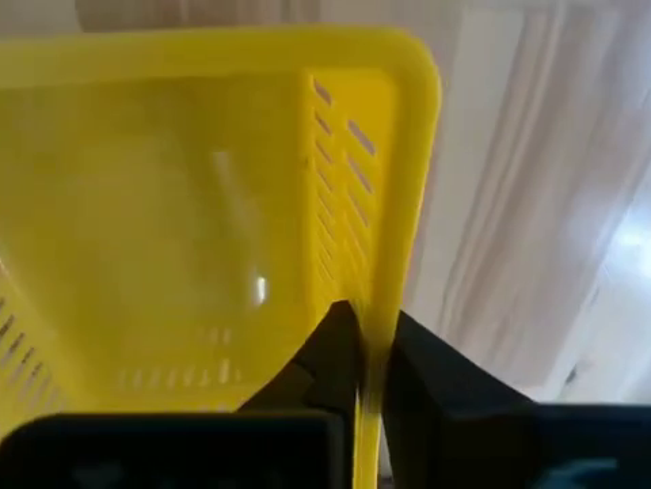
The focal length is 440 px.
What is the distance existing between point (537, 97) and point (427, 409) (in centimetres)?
10.1

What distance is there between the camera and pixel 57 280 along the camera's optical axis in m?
0.137

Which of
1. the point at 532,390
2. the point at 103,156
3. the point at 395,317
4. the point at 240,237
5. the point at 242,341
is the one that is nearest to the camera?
the point at 395,317

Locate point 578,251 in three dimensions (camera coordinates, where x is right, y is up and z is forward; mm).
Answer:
(97, -3, 169)

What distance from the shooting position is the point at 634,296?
0.637 feet

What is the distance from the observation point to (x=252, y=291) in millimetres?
150

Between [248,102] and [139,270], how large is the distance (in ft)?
0.214

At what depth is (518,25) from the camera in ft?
0.366

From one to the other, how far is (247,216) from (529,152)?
0.293 ft

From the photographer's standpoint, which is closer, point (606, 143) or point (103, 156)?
point (103, 156)

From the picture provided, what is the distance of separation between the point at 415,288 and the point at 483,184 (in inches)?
1.82

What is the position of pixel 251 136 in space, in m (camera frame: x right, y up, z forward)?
(-0.020, 0.029, 0.118)

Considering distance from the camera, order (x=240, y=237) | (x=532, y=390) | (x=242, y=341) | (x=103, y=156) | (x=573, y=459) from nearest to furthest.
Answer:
(x=573, y=459) < (x=103, y=156) < (x=240, y=237) < (x=242, y=341) < (x=532, y=390)

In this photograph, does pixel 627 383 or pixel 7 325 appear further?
pixel 627 383

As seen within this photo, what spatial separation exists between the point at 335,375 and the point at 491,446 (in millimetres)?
27

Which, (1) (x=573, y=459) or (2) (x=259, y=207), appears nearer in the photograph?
(1) (x=573, y=459)

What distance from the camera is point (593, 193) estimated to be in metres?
0.152

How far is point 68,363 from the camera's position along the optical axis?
6.12 inches

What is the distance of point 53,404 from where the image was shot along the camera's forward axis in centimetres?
15.3

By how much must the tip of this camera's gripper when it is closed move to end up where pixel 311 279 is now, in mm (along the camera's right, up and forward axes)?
(-15, 7, 38)

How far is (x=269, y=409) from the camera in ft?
0.190

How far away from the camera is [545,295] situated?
7.16 inches

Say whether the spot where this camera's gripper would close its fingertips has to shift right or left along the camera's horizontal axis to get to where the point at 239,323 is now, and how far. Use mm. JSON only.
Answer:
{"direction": "left", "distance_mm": 41}

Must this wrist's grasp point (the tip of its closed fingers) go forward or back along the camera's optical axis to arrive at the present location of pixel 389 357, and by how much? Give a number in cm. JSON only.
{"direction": "back", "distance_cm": 2.7}

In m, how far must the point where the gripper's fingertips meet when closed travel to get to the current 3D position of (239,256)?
0.051

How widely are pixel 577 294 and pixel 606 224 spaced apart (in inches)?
1.42

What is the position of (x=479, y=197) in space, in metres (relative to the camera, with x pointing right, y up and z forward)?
(0.050, 0.015, 0.144)
